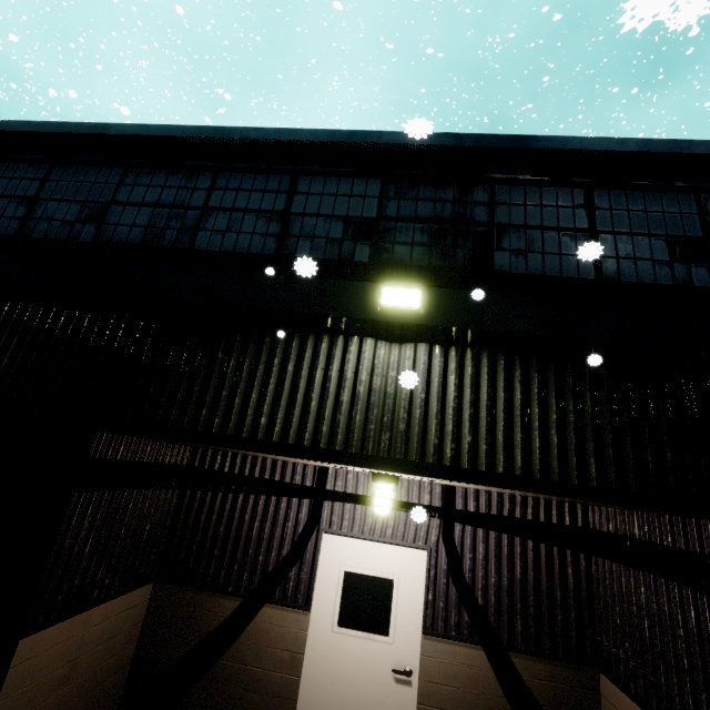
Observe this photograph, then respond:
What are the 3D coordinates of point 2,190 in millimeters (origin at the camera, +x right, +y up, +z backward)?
(-5372, 2512, -5414)

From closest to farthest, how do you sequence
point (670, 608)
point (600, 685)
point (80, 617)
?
point (670, 608)
point (80, 617)
point (600, 685)

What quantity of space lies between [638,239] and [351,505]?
5.10m

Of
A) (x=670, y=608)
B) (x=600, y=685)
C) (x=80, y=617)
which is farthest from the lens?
(x=600, y=685)

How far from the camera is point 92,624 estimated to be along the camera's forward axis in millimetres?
4082

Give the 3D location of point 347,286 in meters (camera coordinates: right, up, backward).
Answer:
(-0.09, 0.81, -4.20)

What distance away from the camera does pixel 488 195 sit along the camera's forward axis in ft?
15.3

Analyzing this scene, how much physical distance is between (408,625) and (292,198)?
5.98 m

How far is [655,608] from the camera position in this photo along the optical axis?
363 cm

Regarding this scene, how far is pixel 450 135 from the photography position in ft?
15.3

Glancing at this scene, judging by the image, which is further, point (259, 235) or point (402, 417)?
point (259, 235)

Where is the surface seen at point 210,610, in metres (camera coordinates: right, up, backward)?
(-2.02, -3.56, -4.95)

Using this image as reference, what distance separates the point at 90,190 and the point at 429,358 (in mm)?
5531

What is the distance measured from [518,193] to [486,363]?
247cm

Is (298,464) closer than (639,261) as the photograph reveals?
No

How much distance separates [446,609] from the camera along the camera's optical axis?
4730mm

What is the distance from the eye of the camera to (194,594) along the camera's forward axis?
5.04 meters

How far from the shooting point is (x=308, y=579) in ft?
16.3

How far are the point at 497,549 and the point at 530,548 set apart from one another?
1.47 ft

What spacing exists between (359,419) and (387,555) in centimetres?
259

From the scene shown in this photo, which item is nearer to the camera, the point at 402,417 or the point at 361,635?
the point at 402,417

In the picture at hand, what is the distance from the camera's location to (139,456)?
4.55m

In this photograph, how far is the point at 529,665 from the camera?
4.47 metres
